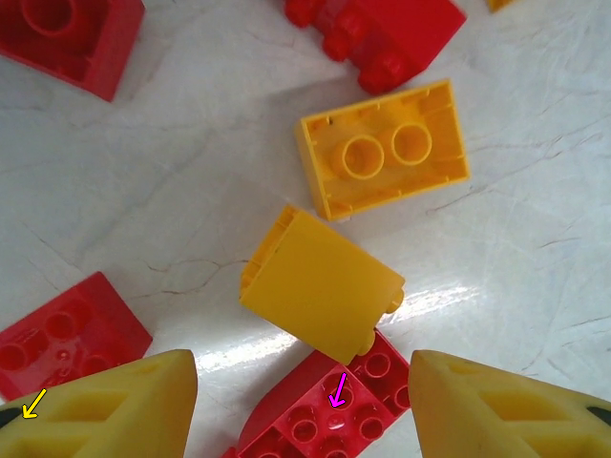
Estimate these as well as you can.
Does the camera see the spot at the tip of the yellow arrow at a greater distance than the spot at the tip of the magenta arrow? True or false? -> False.
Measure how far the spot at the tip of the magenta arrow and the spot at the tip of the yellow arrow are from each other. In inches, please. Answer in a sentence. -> The straight-line distance between the spot at the tip of the magenta arrow and the spot at the tip of the yellow arrow is 3.5 inches.
